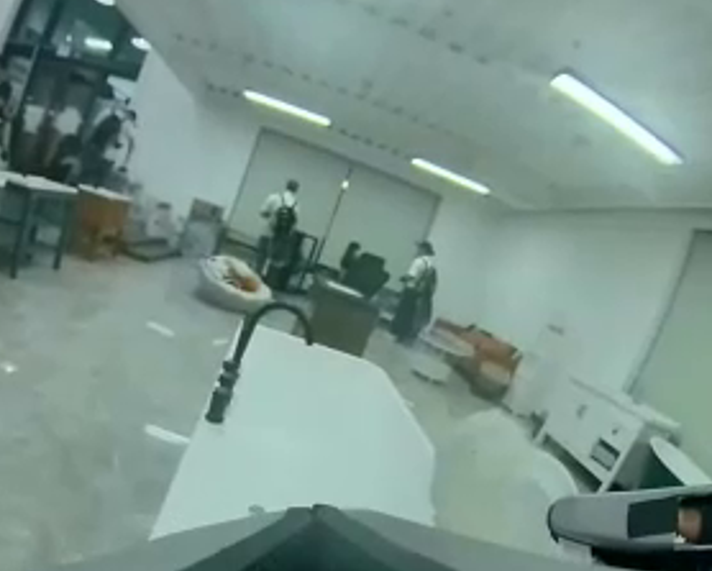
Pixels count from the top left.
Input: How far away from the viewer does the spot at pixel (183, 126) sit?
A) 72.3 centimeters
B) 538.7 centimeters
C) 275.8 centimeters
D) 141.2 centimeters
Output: B
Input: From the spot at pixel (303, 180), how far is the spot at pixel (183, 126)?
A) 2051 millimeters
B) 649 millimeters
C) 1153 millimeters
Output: A
